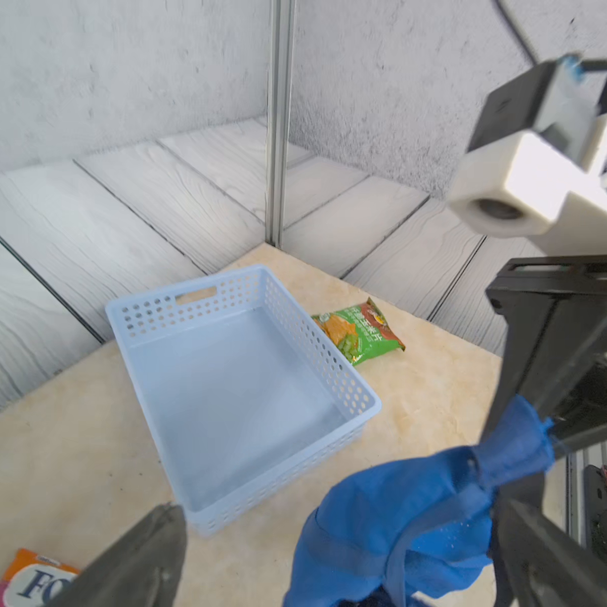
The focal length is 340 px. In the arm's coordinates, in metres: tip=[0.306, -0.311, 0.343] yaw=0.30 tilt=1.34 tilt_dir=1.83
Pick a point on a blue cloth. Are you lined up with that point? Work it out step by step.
Blue cloth: at (397, 529)
Going straight down, the gripper lands: below the image
Gap right in the image ≈ 0.034 m
Gap up in the image ≈ 0.014 m
Image right, in the arm's axes = (cos(yaw), sin(yaw)) = (cos(0.30), sin(0.30)) = (0.955, 0.296)
Image up, in the arm's axes = (-sin(yaw), cos(yaw)) = (-0.296, 0.955)
Move = gap right × image right + gap up × image up = 0.034 × (0.955, 0.296) + 0.014 × (-0.296, 0.955) = (0.028, 0.023) m
Target = tip + move = (0.306, -0.311) + (0.028, 0.023) = (0.334, -0.288) m
Length of the move = √(0.028² + 0.023²) = 0.036 m
Lined up (within 0.02 m)? 0.036 ≥ 0.02, so no
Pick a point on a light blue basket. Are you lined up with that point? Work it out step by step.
Light blue basket: at (255, 399)
Going straight down, the gripper lands: below the image
Gap right in the image ≈ -0.060 m
Gap up in the image ≈ 0.264 m
Image right, in the arm's axes = (cos(yaw), sin(yaw)) = (cos(0.30), sin(0.30)) = (0.955, 0.296)
Image up, in the arm's axes = (-sin(yaw), cos(yaw)) = (-0.296, 0.955)
Move = gap right × image right + gap up × image up = -0.060 × (0.955, 0.296) + 0.264 × (-0.296, 0.955) = (-0.135, 0.234) m
Target = tip + move = (0.306, -0.311) + (-0.135, 0.234) = (0.171, -0.077) m
Length of the move = √((-0.135)² + 0.234²) = 0.270 m
Lined up (within 0.02 m)? 0.270 ≥ 0.02, so no
